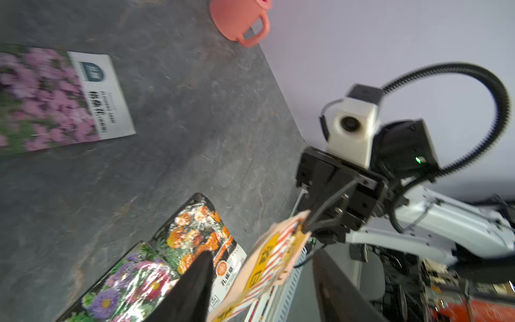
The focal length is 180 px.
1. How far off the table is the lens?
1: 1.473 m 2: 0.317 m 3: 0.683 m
2
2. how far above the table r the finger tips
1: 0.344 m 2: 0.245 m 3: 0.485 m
2
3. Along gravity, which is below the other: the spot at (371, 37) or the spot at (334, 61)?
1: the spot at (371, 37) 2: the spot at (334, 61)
2
